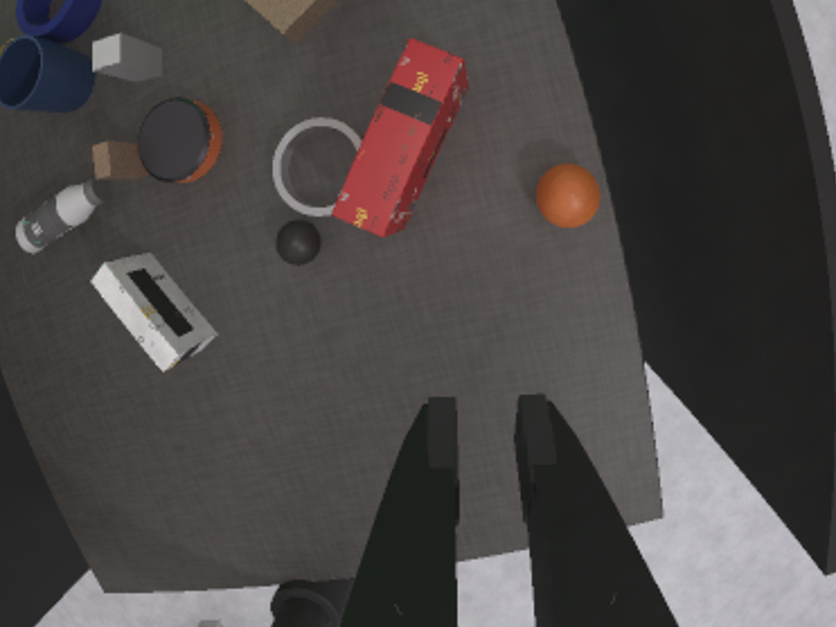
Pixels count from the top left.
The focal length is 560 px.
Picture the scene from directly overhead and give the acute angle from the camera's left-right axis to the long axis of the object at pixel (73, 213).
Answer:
20°
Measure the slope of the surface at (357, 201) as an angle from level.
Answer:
0°
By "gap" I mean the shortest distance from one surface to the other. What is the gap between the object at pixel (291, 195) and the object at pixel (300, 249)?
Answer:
0.6 centimeters
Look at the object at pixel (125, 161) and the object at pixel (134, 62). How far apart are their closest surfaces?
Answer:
7.1 centimeters
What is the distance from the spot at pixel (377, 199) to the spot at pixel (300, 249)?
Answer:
11.9 centimeters
